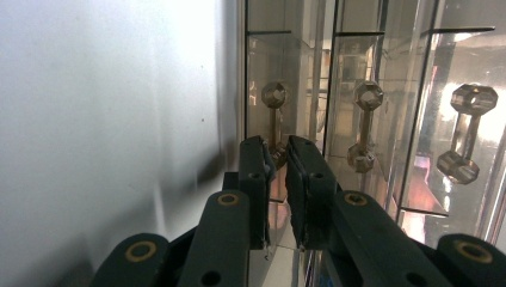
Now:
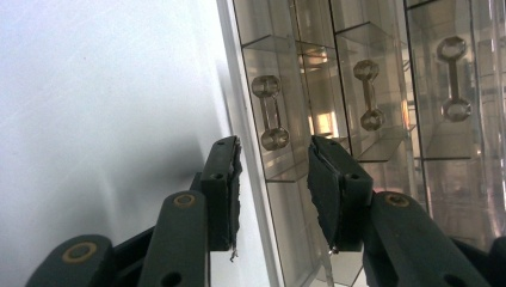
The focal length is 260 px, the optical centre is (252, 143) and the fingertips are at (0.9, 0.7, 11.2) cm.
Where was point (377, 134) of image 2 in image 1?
[365, 178]
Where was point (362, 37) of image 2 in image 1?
[371, 50]
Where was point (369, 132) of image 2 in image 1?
[354, 170]
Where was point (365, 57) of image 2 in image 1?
[370, 80]
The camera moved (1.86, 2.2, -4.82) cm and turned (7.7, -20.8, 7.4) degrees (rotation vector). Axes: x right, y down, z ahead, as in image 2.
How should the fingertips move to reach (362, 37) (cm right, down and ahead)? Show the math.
Match in image 1: (371, 50)
Lens distortion: small
Without the rotation = (371, 50) rotated by (-7.7, 20.8, -7.4) degrees = (489, 44)
Shift in x = 489 - 362 = 127 px
Pixels from centre = 489 - 252 = 237 px
Depth = (focal length × move right - pixels from centre × move ahead) / shift = (260 × 1.86 - 237 × (-4.82)) / 127 = (483.6 - (-1142.34)) / 127 = 1625.94 / 127 = 12.8 cm
Right of the camera = (x - centre x) × depth / focal length = (362 - 252) × 12.8 / 260 = 5.4 cm
Down from the camera = (y - centre y) × depth / focal length = (37 - 143) × 12.8 / 260 = -5.2 cm
Offset = (right, down, depth) - fingertips = (5.4, -5.2, 12.8) - (0.9, 0.7, 11.2) = (4.5, -5.9, 1.6) cm
If I closed now, would that point be between the fingertips? no
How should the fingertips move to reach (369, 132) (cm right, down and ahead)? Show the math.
Match in image 1: (354, 170)
Lens distortion: small
Without the rotation = (354, 170) rotated by (-7.7, 20.8, -7.4) degrees = (499, 194)
Shift in x = 499 - 369 = 130 px
Pixels from centre = 499 - 252 = 247 px
Depth = (focal length × move right - pixels from centre × move ahead) / shift = (260 × 1.86 - 247 × (-4.82)) / 130 = (483.6 - (-1190.54)) / 130 = 1674.14 / 130 = 12.9 cm
Right of the camera = (x - centre x) × depth / focal length = (369 - 252) × 12.9 / 260 = 5.8 cm
Down from the camera = (y - centre y) × depth / focal length = (132 - 143) × 12.9 / 260 = -0.5 cm
Offset = (right, down, depth) - fingertips = (5.8, -0.5, 12.9) - (0.9, 0.7, 11.2) = (4.9, -1.2, 1.7) cm
If I closed now, would that point be between the fingertips? no
